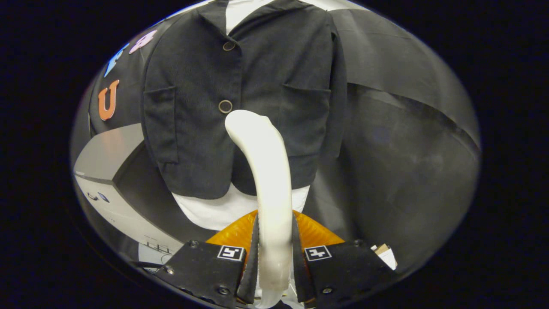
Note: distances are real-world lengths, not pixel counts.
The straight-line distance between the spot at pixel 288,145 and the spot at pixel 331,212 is 74cm.
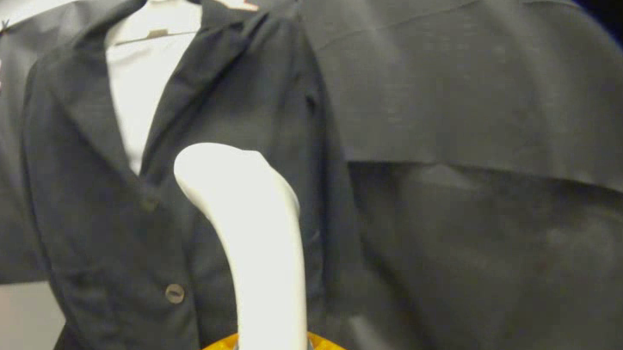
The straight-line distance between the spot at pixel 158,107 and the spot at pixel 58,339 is 38cm.
